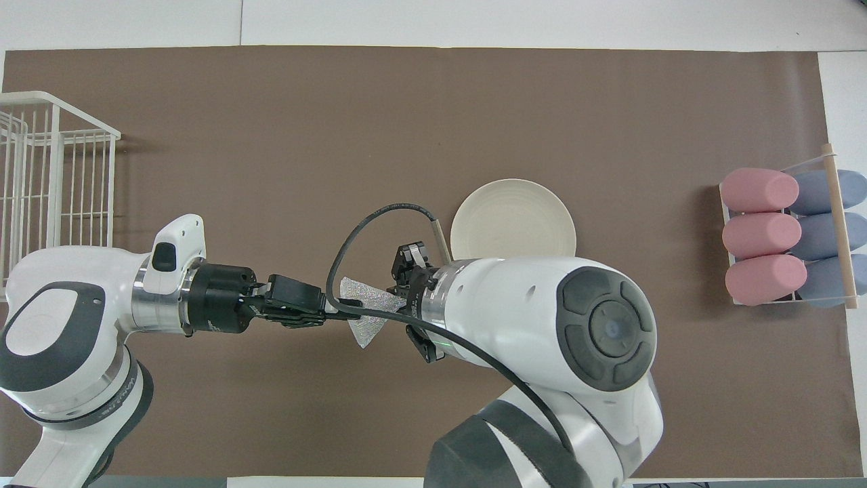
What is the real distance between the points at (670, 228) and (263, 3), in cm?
89.4
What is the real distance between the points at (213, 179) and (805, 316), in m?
1.120
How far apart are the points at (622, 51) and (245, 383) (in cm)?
94.0
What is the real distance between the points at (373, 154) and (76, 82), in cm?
59.9
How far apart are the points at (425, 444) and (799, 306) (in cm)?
71.5
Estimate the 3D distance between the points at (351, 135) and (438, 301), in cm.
59.0
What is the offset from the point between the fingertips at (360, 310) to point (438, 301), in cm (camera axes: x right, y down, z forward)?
8.8, -3.0, -15.8
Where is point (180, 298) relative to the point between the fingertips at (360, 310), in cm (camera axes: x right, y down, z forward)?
-17.8, -1.9, -5.0
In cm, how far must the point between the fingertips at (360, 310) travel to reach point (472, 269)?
21.3
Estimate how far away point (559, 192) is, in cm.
86.7
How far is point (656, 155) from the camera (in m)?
0.879
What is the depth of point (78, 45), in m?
0.916
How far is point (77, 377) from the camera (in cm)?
42.1
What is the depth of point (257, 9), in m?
0.915
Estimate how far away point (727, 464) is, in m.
0.812
